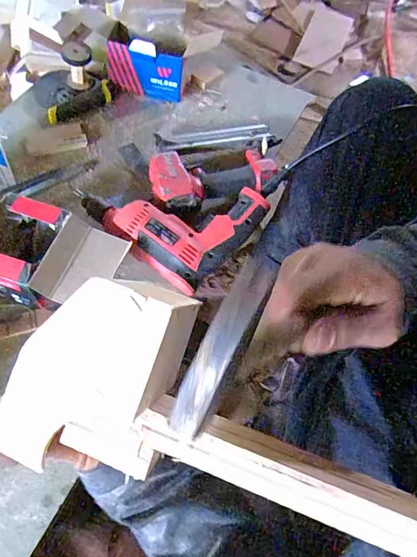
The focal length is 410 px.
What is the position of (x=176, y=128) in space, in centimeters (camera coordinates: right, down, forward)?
(-5.7, -26.0, 70.1)

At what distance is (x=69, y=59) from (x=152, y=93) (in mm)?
151

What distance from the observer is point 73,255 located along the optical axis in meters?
0.518

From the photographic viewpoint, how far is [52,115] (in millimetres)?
672

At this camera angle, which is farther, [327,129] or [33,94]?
[33,94]

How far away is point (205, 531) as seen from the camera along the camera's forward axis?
27.7 cm

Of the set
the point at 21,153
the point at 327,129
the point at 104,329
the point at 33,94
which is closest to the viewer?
the point at 104,329

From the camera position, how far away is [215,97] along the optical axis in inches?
29.87

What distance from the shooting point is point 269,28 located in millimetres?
1185

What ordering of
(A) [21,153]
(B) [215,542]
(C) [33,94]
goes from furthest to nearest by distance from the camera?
(C) [33,94]
(A) [21,153]
(B) [215,542]

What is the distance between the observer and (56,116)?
0.675m

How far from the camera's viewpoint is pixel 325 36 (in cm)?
113.6

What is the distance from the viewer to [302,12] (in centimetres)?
118.4

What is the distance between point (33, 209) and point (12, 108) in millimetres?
279

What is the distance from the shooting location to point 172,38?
0.694m

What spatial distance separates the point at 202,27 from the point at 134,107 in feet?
2.122

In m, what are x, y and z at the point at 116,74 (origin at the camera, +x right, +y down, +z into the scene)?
(-0.166, -0.364, 0.712)

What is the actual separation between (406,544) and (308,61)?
1188mm

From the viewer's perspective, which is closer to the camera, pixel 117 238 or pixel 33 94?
pixel 117 238

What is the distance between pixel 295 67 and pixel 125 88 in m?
0.590

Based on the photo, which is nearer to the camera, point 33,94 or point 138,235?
point 138,235

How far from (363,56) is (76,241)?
105.1 centimetres

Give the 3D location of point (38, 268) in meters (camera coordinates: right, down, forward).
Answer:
(-0.209, -0.012, 0.493)
